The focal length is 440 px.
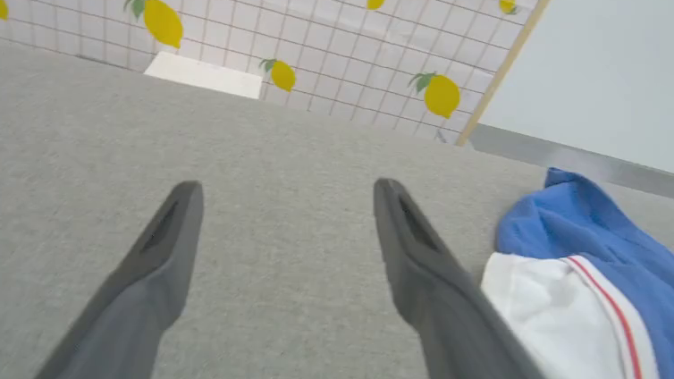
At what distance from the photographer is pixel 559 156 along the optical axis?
1.28m

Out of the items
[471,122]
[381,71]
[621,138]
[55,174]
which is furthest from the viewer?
[621,138]

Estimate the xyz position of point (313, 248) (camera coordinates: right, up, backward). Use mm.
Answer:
(-14, -34, -258)

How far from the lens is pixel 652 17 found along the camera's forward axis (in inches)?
41.38

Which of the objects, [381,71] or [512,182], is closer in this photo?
[512,182]

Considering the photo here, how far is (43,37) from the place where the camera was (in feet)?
2.54

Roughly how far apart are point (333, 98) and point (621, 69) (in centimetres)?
73.6

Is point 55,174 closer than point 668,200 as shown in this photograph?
Yes

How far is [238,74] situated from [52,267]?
719mm

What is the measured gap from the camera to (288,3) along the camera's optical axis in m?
0.78

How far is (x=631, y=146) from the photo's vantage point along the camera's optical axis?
4.226ft

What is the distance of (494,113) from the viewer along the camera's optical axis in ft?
3.91

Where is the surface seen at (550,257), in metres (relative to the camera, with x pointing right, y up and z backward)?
(0.140, -0.044, -0.313)

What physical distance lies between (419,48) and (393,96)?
0.358 feet

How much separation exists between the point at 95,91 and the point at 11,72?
6.9 centimetres

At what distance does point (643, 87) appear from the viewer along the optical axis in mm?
1168

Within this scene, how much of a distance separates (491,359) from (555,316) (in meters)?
0.21

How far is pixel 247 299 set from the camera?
0.715 feet

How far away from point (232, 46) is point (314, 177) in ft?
2.01

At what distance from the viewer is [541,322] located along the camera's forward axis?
0.25m

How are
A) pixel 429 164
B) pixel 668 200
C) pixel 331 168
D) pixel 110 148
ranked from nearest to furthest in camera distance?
pixel 110 148
pixel 331 168
pixel 429 164
pixel 668 200

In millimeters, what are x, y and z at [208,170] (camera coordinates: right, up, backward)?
(-85, 13, -281)

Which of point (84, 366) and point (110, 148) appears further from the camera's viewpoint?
point (110, 148)
